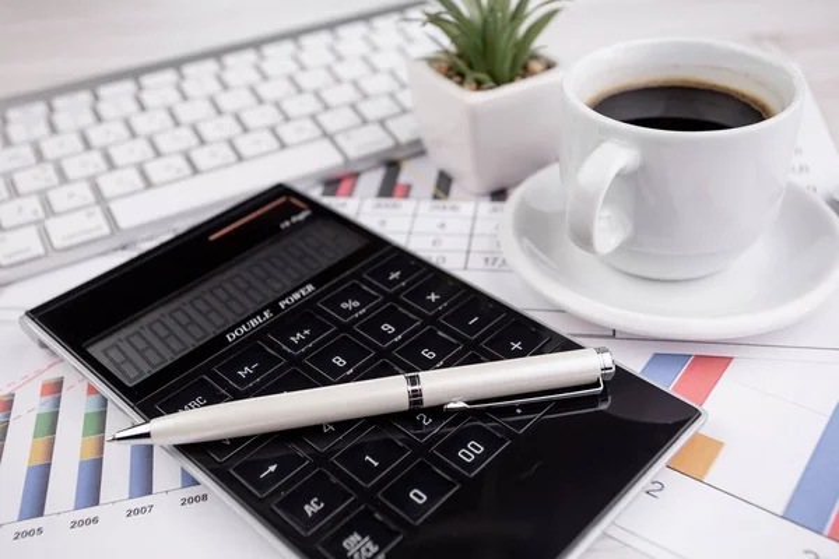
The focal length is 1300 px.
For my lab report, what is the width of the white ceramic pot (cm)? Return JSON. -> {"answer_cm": 5.3}
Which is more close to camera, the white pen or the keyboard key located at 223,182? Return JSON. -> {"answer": "white pen"}
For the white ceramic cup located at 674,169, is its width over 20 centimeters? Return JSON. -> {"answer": false}
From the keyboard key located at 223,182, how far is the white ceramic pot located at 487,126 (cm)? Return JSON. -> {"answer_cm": 10.2}
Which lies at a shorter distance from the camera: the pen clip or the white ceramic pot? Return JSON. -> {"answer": "pen clip"}
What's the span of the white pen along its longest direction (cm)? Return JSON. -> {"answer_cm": 14.4}
